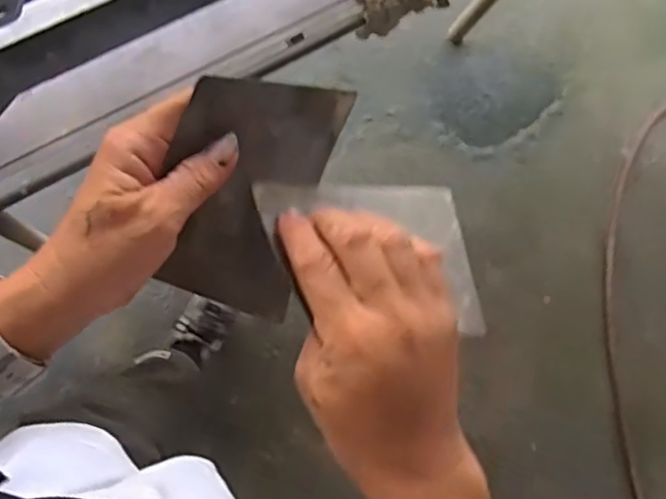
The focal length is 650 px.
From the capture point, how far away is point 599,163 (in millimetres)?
1588

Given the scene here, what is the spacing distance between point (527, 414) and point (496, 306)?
0.789 feet

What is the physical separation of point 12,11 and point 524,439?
140.0cm

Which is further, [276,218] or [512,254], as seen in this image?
[512,254]

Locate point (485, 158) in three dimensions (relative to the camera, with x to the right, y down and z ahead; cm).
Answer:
(34.8, -22.3, 157.4)

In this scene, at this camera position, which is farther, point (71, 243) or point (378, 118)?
point (378, 118)

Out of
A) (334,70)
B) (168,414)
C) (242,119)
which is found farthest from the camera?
(334,70)

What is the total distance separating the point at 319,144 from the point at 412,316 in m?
0.12

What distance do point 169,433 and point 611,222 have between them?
49.20 inches

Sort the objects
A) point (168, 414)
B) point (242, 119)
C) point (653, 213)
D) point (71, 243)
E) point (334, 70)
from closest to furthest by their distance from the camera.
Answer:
1. point (71, 243)
2. point (242, 119)
3. point (168, 414)
4. point (334, 70)
5. point (653, 213)

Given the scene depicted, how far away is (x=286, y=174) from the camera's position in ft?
1.24

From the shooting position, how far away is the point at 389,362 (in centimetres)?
32.0

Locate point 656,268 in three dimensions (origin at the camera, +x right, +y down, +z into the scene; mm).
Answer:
(735, 31, 1635)

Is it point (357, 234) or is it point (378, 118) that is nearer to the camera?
point (357, 234)

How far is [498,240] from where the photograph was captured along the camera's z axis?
1564 mm

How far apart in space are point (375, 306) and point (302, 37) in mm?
842

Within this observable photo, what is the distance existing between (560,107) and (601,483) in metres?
0.84

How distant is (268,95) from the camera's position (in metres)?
0.35

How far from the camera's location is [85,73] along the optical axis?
0.93 m

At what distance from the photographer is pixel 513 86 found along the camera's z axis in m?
1.64

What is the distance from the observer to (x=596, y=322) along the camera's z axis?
1550mm

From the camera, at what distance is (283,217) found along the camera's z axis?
0.37 m

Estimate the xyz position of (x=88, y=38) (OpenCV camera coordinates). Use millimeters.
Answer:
(-251, -216, 614)
